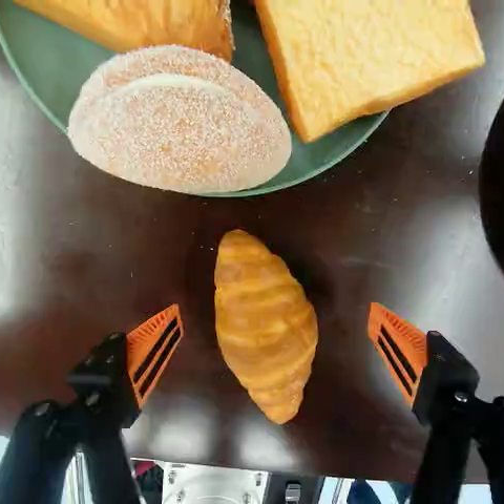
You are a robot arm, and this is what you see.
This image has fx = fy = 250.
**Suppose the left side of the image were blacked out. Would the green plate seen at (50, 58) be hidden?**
Yes

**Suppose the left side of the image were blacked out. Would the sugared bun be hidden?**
Yes

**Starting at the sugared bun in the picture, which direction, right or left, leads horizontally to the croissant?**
Right

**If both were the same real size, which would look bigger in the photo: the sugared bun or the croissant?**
The sugared bun

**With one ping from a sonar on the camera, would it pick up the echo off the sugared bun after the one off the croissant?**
No

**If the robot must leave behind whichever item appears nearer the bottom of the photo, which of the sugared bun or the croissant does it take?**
The sugared bun

